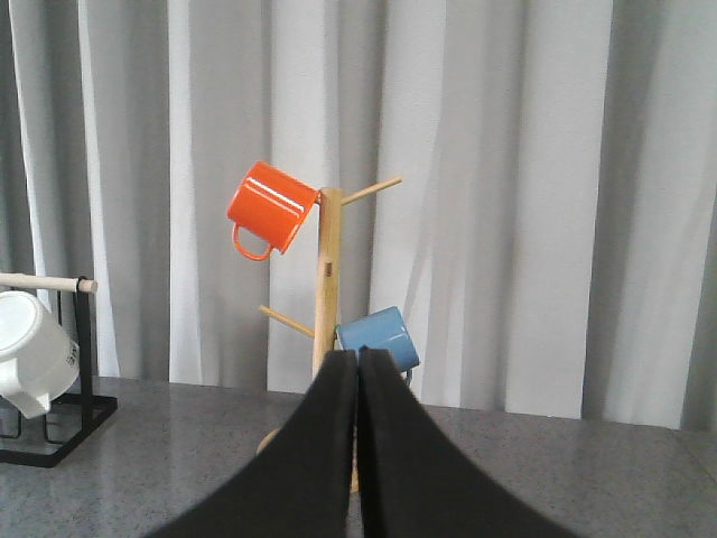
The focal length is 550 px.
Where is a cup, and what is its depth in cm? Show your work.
Location: (272, 202)
Endpoints: (234, 196), (296, 232)
Size in the image = sqrt((296 - 234)^2 + (232 - 196)^2) = 72 px
True size ≈ 6.5 cm
Distance from the camera = focal length * true size / size in the image = 550 * 6.5 / 72 = 49.7 cm
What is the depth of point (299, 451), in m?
0.08
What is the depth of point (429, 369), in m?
0.71
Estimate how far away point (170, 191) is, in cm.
69.6
